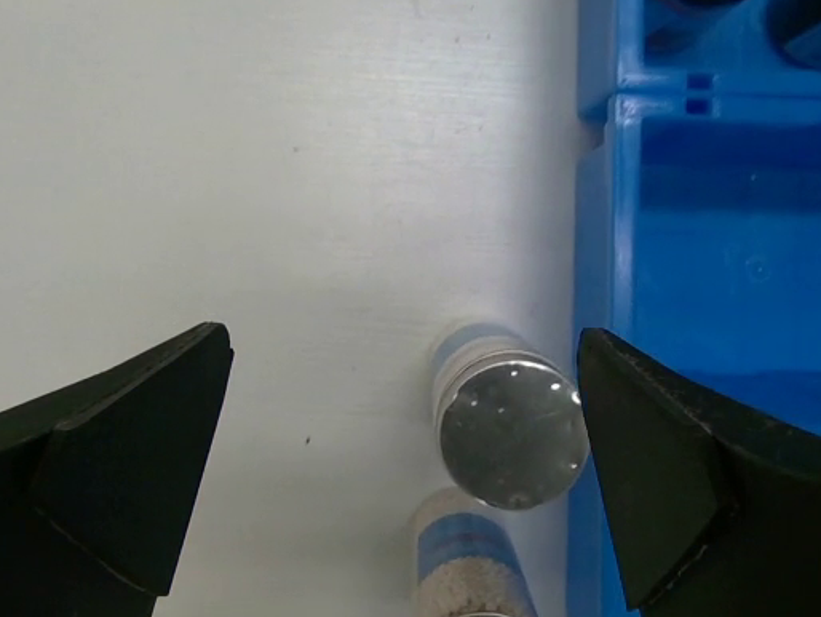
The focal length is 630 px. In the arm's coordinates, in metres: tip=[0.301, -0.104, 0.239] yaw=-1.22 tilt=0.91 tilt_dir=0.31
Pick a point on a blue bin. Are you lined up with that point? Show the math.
Blue bin: pixel (733, 59)
Going straight down, the gripper lands at: (395, 305)
Gap right in the image ≈ 0.203 m
Gap up in the image ≈ 0.148 m
Image right, in the arm's axes = (cos(yaw), sin(yaw)) = (cos(-1.22), sin(-1.22)) = (0.344, -0.939)
Image up, in the arm's axes = (-sin(yaw), cos(yaw)) = (0.939, 0.344)
Move = gap right × image right + gap up × image up = 0.203 × (0.344, -0.939) + 0.148 × (0.939, 0.344) = (0.209, -0.140) m
New position = tip + move = (0.301, -0.104) + (0.209, -0.140) = (0.510, -0.244) m
Distance to move = √(0.209² + (-0.140)²) = 0.252 m
Lined up (within 0.02 m)? 0.252 ≥ 0.02, so no
